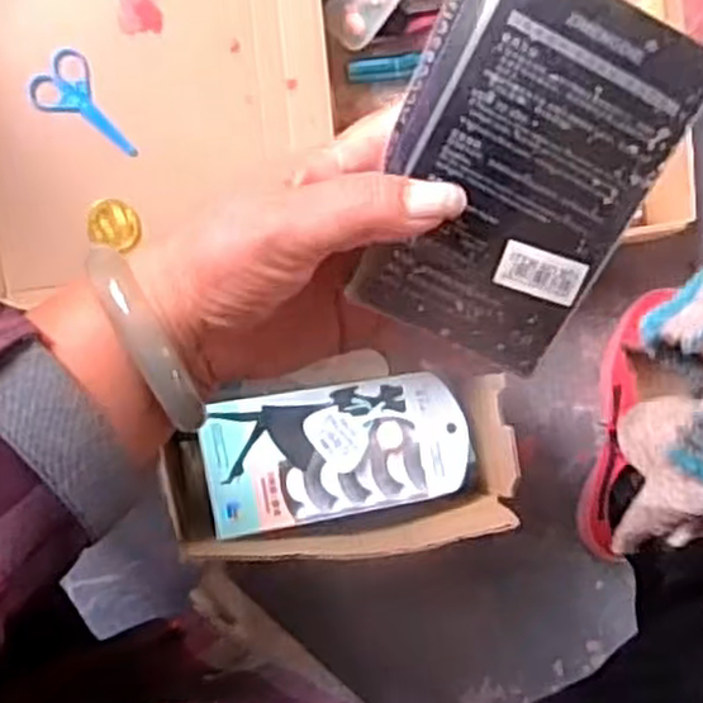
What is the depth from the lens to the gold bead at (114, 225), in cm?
68.9
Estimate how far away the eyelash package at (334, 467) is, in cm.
62.4
